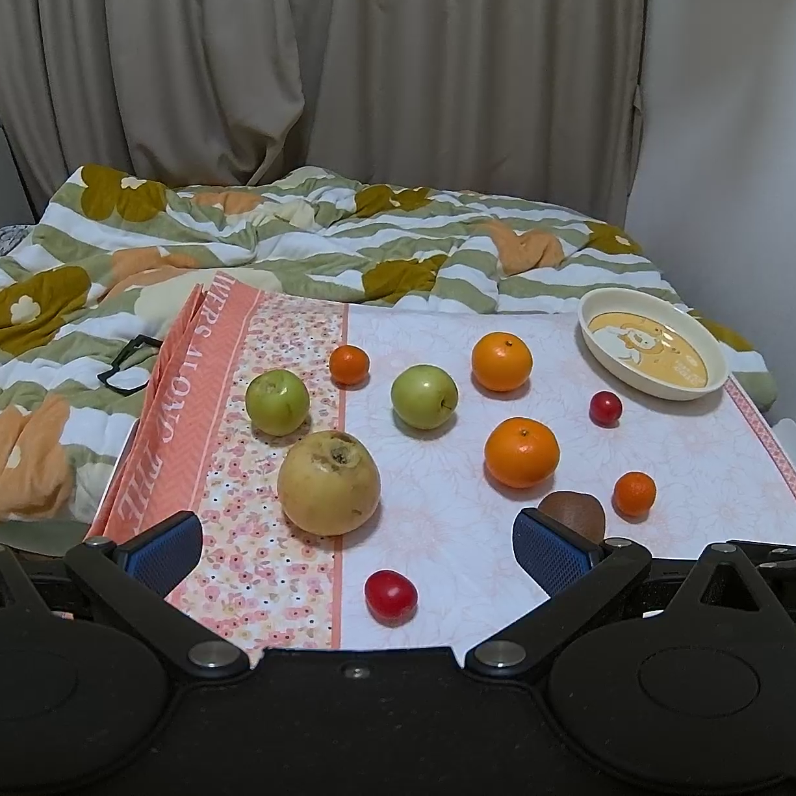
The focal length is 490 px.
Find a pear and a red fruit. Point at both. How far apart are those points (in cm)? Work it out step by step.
Pear: pixel (329, 483), depth ~ 30.3 cm
Red fruit: pixel (390, 596), depth ~ 27.9 cm
Offset across the image ~ 7.8 cm
Depth offset = 30.3 - 27.9 = 2.4 cm
Distance = sqrt(offset across the image**2 + depth offset**2) = sqrt(7.8**2 + 2.4**2) = 8.2 cm
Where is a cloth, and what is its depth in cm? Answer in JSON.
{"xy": [683, 446], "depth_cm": 39.6}
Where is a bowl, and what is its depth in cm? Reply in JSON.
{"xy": [605, 358], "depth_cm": 45.7}
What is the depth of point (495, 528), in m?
0.339
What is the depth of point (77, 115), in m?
1.177
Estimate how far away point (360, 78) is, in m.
1.250
